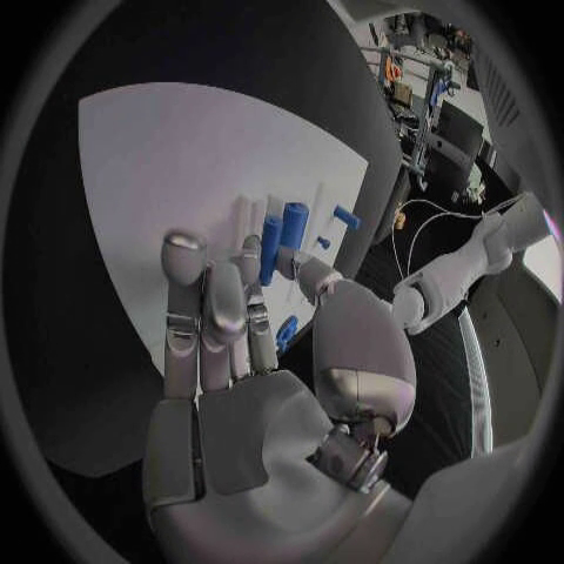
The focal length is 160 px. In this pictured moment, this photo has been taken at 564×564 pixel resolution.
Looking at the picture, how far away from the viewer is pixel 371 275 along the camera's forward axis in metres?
1.748

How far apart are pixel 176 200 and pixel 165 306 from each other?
0.248ft

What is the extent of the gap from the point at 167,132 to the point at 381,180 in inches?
19.79

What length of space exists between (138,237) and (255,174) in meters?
0.101

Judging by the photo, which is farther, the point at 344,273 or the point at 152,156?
the point at 344,273

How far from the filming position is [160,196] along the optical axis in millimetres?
82

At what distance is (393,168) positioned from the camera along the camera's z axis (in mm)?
409

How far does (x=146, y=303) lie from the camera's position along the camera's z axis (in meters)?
0.105

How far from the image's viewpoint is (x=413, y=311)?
28.2 cm

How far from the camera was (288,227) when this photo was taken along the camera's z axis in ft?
0.480

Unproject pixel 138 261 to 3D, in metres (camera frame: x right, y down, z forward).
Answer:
(-0.101, -0.011, 0.088)

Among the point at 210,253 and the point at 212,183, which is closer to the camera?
the point at 212,183

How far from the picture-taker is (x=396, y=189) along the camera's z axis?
1.035 metres

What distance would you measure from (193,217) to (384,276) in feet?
7.381

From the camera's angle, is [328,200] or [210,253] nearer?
[210,253]

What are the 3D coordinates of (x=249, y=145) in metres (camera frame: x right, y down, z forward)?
(-0.022, -0.087, 0.107)

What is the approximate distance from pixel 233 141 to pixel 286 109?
0.057 metres

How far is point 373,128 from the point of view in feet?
0.694

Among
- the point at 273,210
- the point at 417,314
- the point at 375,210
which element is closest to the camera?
the point at 273,210

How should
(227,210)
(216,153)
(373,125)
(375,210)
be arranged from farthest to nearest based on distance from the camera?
(375,210) > (373,125) > (227,210) > (216,153)

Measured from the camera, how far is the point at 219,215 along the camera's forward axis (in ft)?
0.395

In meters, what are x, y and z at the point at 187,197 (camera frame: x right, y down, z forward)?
(-0.064, -0.047, 0.096)

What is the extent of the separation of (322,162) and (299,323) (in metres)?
0.322
